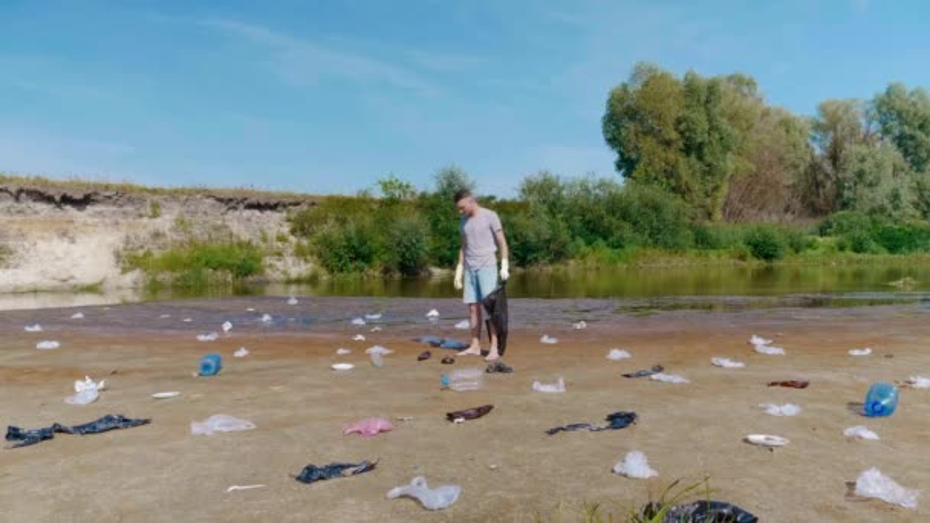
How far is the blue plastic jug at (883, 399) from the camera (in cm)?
595.3
